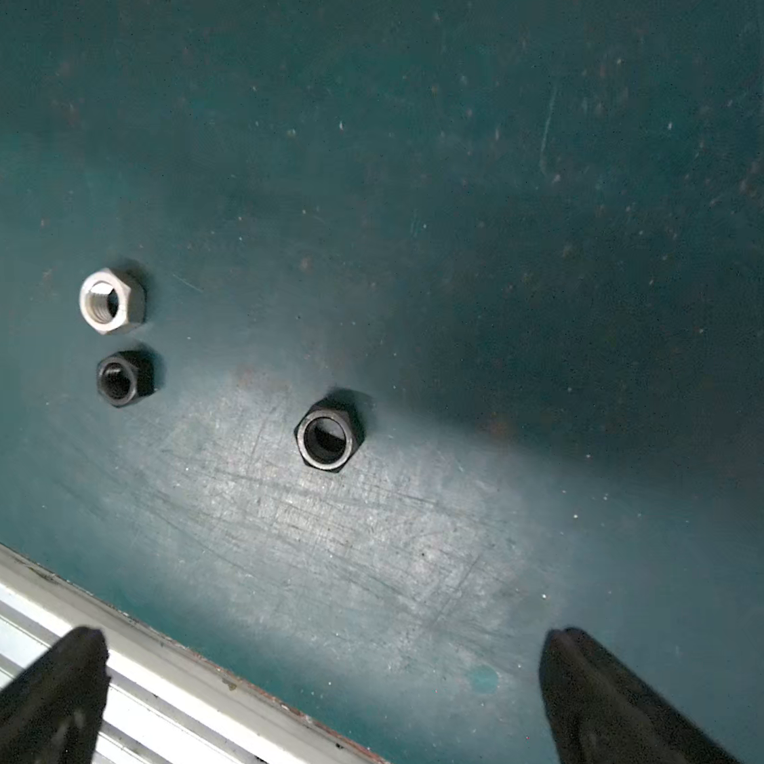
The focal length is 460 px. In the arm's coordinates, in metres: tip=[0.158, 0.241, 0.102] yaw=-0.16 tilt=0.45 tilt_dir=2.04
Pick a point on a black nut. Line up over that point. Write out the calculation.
Black nut: at (127, 368)
Going straight down, the gripper lands at: (381, 508)
Offset right in the image: about -0.108 m
Offset up in the image: about 0.052 m
Image right, in the arm's axes = (cos(yaw), sin(yaw)) = (cos(-0.16), sin(-0.16)) = (0.987, -0.159)
Image up, in the arm's axes = (-sin(yaw), cos(yaw)) = (0.159, 0.987)
Move = offset right * image right + offset up * image up = -0.108 * (0.987, -0.159) + 0.052 * (0.159, 0.987) = (-0.098, 0.068) m
Target = tip + move = (0.158, 0.241) + (-0.098, 0.068) = (0.060, 0.309) m
Length of the move = sqrt((-0.098)^2 + 0.068^2) = 0.119 m
Lined up already (within 0.02 m)? 0.119 >= 0.02, so no
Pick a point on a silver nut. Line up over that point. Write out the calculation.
Silver nut: at (109, 292)
Going straight down, the gripper lands at: (381, 508)
Offset right in the image: about -0.121 m
Offset up in the image: about 0.082 m
Image right, in the arm's axes = (cos(yaw), sin(yaw)) = (cos(-0.16), sin(-0.16)) = (0.987, -0.159)
Image up, in the arm's axes = (-sin(yaw), cos(yaw)) = (0.159, 0.987)
Move = offset right * image right + offset up * image up = -0.121 * (0.987, -0.159) + 0.082 * (0.159, 0.987) = (-0.106, 0.100) m
Target = tip + move = (0.158, 0.241) + (-0.106, 0.100) = (0.052, 0.341) m
Length of the move = sqrt((-0.106)^2 + 0.100^2) = 0.146 m
Lined up already (within 0.02 m)? 0.146 >= 0.02, so no
